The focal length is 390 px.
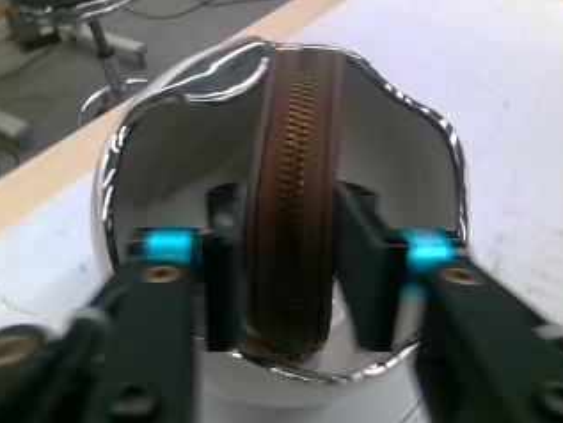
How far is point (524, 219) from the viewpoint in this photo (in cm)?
23.4

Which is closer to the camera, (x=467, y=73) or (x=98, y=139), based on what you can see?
(x=98, y=139)

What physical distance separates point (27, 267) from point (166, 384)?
214 millimetres

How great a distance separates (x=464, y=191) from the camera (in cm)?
14.3

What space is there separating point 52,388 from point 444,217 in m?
0.135

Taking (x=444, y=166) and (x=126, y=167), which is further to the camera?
(x=444, y=166)

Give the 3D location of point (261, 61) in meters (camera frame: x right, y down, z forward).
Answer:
(-0.006, -0.045, 0.116)

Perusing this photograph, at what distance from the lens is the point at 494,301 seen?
0.068 metres

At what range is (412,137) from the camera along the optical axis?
157 mm

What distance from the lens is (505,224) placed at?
0.761ft

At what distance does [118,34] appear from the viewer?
5.720ft

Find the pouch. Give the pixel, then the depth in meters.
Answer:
(295, 212), 0.098 meters

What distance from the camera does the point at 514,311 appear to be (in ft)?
0.214

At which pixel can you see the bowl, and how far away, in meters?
[171, 150], 0.143 meters

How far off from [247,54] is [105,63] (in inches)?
42.50

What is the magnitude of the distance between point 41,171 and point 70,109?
1272 millimetres

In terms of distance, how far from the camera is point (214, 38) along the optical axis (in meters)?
1.695

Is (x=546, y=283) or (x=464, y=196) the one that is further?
(x=546, y=283)

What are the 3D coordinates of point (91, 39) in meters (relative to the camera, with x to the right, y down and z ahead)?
(-0.828, -0.746, 1.613)
